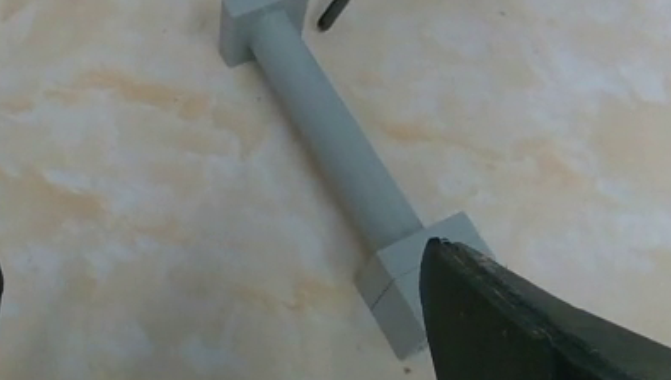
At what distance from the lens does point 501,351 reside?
0.113 m

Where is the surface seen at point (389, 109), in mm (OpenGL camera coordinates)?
(19, 30, -283)

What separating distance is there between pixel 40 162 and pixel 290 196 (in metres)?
0.090

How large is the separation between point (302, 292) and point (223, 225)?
35 mm

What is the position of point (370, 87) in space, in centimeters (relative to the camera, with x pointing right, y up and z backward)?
(1.2, 3.9, -28.5)

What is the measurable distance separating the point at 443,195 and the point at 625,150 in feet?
0.243

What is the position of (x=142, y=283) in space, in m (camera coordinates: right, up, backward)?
(-0.064, -0.031, -0.238)

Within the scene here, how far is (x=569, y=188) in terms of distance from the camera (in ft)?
0.919

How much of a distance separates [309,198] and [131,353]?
0.080 m

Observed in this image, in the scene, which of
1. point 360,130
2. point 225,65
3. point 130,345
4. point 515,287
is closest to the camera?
point 515,287

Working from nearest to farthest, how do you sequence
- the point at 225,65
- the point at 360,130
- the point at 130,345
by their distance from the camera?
the point at 130,345 < the point at 360,130 < the point at 225,65

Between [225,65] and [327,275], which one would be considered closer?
[327,275]

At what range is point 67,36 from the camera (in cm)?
27.3

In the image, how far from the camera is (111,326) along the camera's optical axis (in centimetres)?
23.0

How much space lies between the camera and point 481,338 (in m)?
0.121

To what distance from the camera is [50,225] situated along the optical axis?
0.240 m

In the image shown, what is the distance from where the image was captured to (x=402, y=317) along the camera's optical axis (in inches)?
8.92

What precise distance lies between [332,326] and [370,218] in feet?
0.122

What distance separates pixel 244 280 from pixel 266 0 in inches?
3.86

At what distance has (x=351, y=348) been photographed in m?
0.241

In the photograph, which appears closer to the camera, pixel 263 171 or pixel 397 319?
pixel 397 319

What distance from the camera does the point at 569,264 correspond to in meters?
0.267
